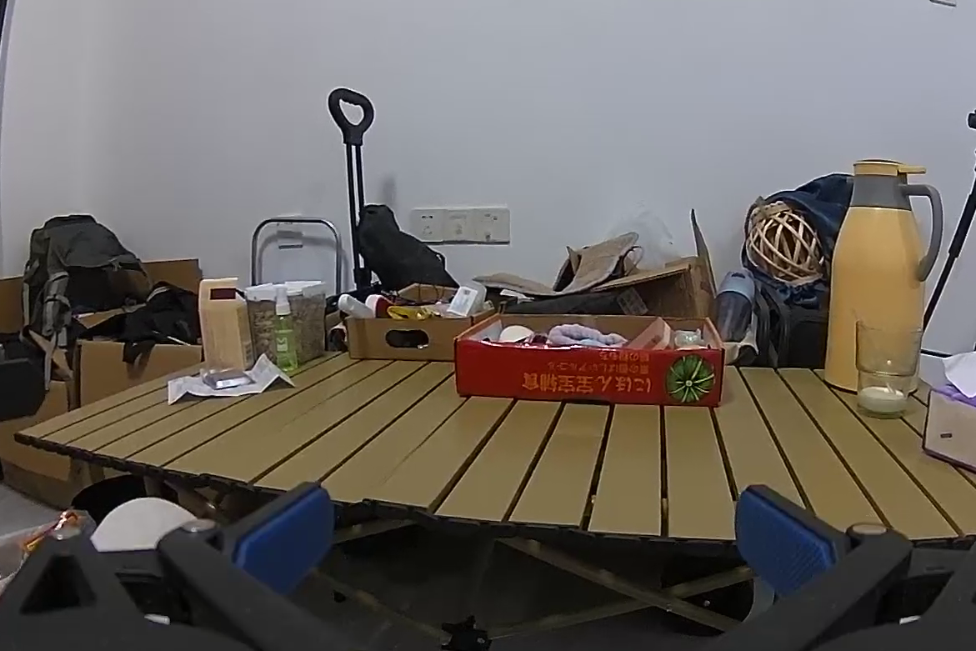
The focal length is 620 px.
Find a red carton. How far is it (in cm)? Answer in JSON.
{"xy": [589, 380], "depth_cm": 73.6}
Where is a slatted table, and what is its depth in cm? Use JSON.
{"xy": [618, 451], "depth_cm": 59.1}
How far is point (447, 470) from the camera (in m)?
0.538
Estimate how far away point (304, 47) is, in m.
1.516
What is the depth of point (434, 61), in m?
1.469
